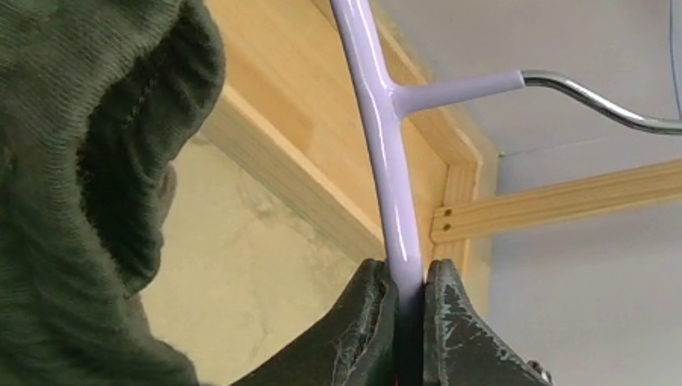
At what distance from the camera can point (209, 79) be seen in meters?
0.14

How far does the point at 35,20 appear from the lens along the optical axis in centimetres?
11.5

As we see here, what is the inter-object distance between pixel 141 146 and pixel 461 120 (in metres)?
0.87

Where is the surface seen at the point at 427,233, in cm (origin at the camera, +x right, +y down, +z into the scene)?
(11.4, 5.3, 83.7)

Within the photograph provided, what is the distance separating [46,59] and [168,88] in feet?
0.10

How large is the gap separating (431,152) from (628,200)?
0.902 ft

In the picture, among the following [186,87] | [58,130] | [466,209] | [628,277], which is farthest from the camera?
[628,277]

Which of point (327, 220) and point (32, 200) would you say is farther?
point (327, 220)

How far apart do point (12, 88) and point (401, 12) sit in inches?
30.11

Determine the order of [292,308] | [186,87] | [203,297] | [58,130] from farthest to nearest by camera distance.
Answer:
[292,308] → [203,297] → [186,87] → [58,130]

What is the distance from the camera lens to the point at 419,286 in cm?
12.1

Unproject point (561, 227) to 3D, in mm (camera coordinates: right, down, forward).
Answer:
(350, 56, 991)

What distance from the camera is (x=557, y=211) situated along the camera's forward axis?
0.74m

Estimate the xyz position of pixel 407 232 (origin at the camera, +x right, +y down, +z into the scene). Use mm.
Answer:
(13, 7, 121)

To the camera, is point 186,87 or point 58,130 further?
point 186,87

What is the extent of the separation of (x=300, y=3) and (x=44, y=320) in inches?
23.44

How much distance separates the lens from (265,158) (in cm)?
57.8

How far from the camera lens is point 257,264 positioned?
23.59 inches

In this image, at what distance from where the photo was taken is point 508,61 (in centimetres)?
87.0

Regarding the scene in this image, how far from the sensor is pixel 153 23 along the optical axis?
11.7 cm

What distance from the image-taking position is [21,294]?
13.8cm

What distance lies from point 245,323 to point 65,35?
0.48 metres

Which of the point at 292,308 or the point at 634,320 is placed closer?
the point at 292,308
